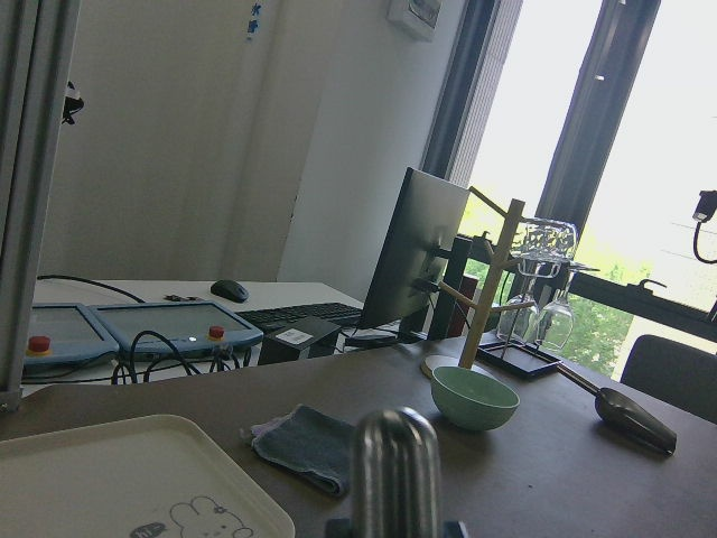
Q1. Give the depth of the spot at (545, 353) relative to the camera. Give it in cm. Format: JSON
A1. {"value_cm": 123}

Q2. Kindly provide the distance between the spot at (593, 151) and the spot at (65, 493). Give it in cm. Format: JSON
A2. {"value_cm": 274}

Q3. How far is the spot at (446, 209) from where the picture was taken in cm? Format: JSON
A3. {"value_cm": 119}

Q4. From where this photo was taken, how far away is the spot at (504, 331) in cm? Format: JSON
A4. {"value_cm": 114}

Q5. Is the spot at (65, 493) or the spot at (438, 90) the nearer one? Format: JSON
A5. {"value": "spot at (65, 493)"}

